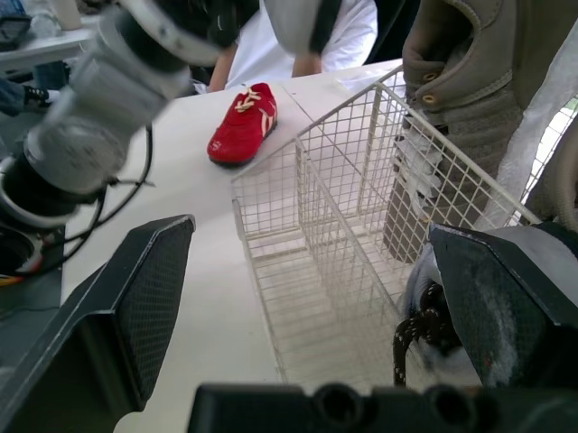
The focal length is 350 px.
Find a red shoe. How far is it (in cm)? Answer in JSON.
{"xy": [249, 121], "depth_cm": 53.0}
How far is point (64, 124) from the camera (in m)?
0.216
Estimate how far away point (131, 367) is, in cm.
6.4
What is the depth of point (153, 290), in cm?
7.1
